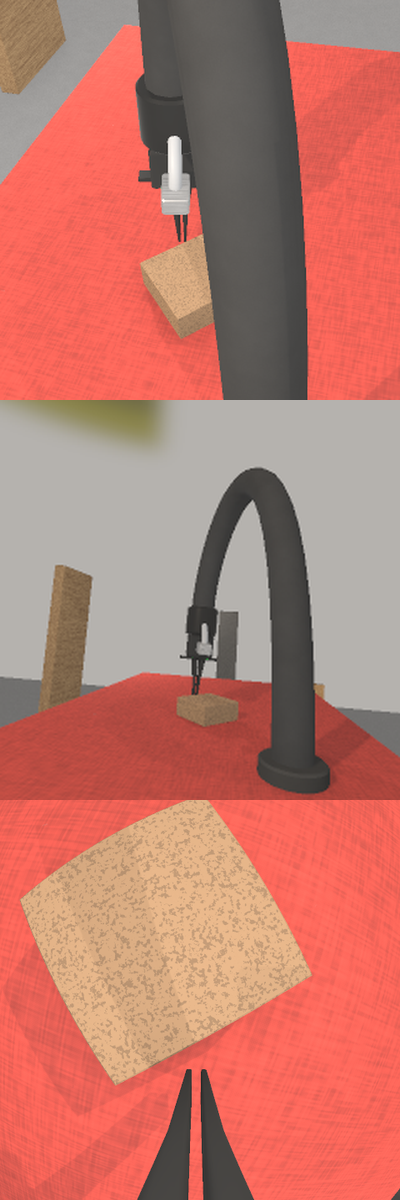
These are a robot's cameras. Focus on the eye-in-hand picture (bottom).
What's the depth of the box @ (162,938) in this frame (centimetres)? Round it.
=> About 9 cm from the camera.
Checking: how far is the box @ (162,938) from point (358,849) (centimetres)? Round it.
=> It's about 15 cm.
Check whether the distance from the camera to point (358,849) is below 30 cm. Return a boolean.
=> true
